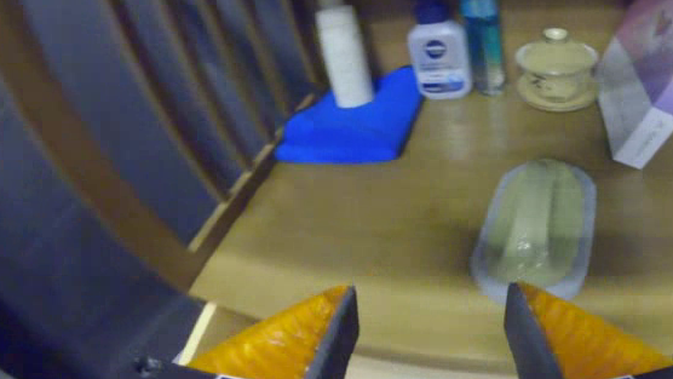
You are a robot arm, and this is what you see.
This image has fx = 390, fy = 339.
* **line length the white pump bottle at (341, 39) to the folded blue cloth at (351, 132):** 12 centimeters
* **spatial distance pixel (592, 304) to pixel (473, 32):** 31 centimeters
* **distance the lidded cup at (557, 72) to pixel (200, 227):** 37 centimeters
